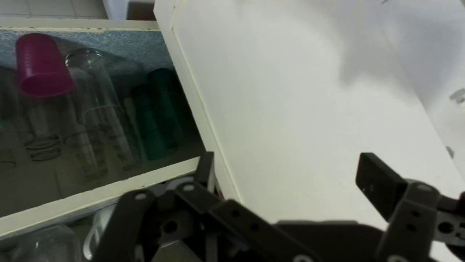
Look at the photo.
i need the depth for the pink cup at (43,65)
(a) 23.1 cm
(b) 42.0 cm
(b)
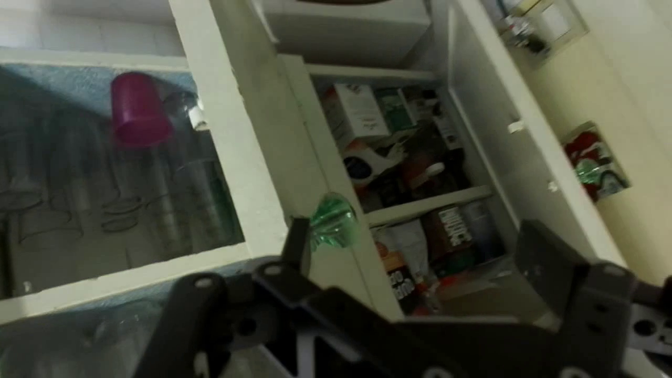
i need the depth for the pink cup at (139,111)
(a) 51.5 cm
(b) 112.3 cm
(a)
